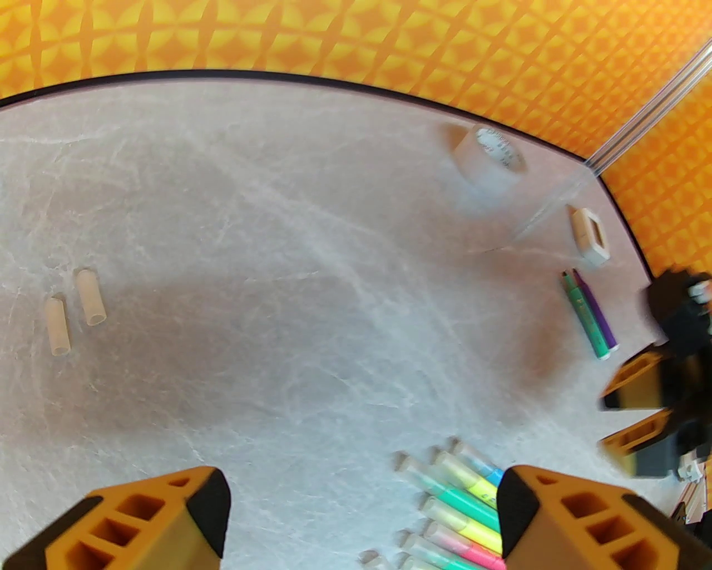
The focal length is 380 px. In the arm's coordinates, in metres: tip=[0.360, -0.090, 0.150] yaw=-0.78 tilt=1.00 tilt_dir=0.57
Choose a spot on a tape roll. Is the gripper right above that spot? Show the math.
Tape roll: pixel (490, 157)
Going straight down, the gripper lands at: (259, 474)
Gap right in the image ≈ 0.215 m
Gap up in the image ≈ 0.318 m
Image right, in the arm's axes = (cos(yaw), sin(yaw)) = (cos(-0.78), sin(-0.78)) = (0.711, -0.703)
Image up, in the arm's axes = (-sin(yaw), cos(yaw)) = (0.703, 0.711)
Move = gap right × image right + gap up × image up = 0.215 × (0.711, -0.703) + 0.318 × (0.703, 0.711) = (0.376, 0.075) m
New position = tip + move = (0.360, -0.090) + (0.376, 0.075) = (0.736, -0.015) m
Length of the move = √(0.376² + 0.075²) = 0.383 m
Lined up (within 0.02 m)? 0.383 ≥ 0.02, so no
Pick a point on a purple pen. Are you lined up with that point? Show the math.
Purple pen: pixel (601, 317)
Going straight down, the gripper lands at: (259, 474)
Gap right in the image ≈ 0.394 m
Gap up in the image ≈ 0.158 m
Image right, in the arm's axes = (cos(yaw), sin(yaw)) = (cos(-0.78), sin(-0.78)) = (0.711, -0.703)
Image up, in the arm's axes = (-sin(yaw), cos(yaw)) = (0.703, 0.711)
Move = gap right × image right + gap up × image up = 0.394 × (0.711, -0.703) + 0.158 × (0.703, 0.711) = (0.391, -0.165) m
New position = tip + move = (0.360, -0.090) + (0.391, -0.165) = (0.751, -0.255) m
Length of the move = √(0.391² + (-0.165)²) = 0.424 m
Lined up (within 0.02 m)? 0.424 ≥ 0.02, so no
